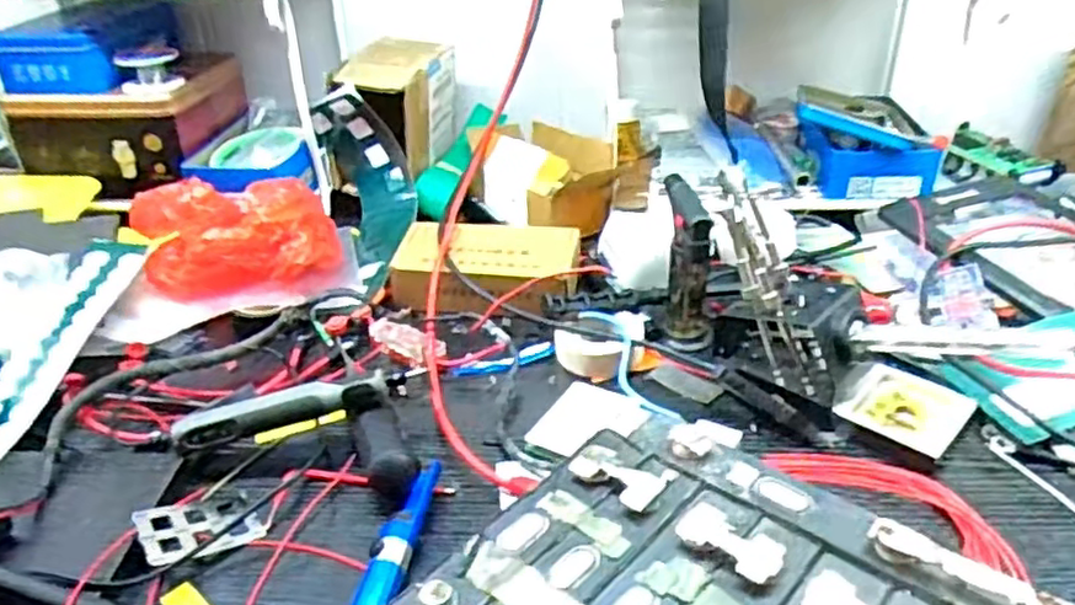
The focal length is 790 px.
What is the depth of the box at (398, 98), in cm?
79.7
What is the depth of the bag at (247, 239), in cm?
66.0
